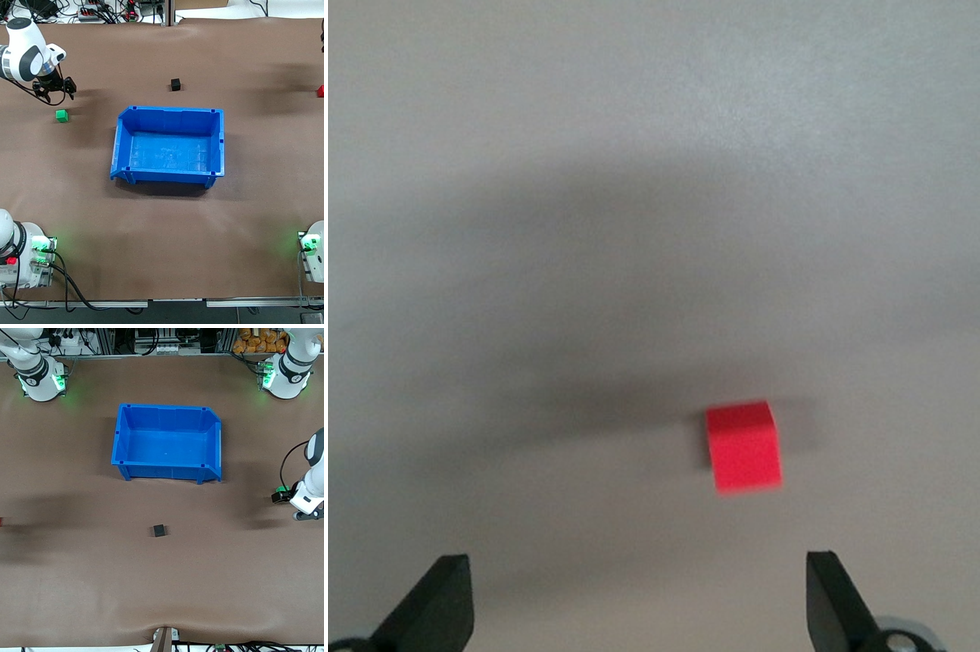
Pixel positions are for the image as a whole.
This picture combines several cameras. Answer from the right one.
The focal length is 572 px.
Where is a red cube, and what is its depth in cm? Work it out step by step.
Position in the image: (743, 446)
Edges: (739, 403), (749, 491)
Size in the image = sqrt((749 - 739)^2 + (491 - 403)^2) = 89 px
Physical size ≈ 4.8 cm
Distance from the camera = focal length * physical size / size in the image = 572 * 4.8 / 89 = 30.8 cm
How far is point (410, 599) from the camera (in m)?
0.124
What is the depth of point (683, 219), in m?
0.293
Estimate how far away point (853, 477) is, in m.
0.338
